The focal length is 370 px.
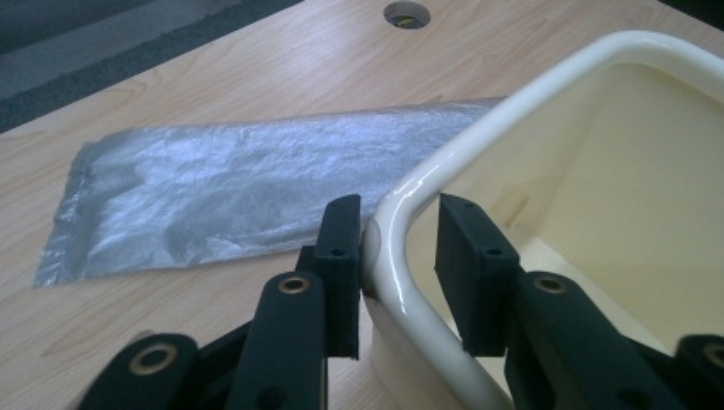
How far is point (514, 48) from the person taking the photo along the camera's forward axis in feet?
1.189

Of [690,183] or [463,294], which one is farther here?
[690,183]

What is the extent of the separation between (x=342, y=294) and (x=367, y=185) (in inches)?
7.80

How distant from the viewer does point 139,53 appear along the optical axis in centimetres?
118.3

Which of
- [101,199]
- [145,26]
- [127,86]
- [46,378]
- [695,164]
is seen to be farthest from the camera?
[145,26]

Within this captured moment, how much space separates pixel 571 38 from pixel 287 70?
0.944ft

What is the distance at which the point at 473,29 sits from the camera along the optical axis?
0.374 meters

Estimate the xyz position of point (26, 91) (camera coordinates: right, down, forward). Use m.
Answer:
(-0.991, -0.335, 1.083)

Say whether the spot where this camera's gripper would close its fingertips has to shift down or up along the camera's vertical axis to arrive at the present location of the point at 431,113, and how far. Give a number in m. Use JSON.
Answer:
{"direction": "up", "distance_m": 0.076}

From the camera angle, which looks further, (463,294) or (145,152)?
(145,152)

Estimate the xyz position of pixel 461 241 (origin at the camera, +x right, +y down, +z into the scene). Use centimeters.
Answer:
(2.1, 0.8, 8.1)

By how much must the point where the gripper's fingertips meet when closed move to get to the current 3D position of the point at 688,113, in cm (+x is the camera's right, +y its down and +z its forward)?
(13.4, -4.8, 4.9)

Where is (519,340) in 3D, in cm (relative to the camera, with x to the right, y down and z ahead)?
(2.9, 2.5, 6.8)

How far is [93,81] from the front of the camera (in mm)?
1115

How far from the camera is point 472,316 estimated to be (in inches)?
2.97

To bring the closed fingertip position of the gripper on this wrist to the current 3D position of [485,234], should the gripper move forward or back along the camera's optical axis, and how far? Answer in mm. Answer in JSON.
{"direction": "back", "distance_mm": 34}

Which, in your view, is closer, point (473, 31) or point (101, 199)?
point (101, 199)

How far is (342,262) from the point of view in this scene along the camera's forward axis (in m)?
0.074

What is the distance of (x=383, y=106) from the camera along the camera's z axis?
1.032ft

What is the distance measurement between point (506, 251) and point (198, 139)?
0.875ft

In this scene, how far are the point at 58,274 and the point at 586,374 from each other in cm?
28.3

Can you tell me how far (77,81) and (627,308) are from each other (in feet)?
4.677

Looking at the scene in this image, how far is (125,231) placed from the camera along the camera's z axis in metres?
0.241

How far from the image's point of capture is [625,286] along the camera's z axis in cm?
22.5

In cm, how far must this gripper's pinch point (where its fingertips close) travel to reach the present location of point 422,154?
16.9

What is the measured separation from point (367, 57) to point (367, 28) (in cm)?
4.3

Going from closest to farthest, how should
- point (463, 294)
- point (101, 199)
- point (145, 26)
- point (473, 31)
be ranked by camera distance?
point (463, 294) < point (101, 199) < point (473, 31) < point (145, 26)
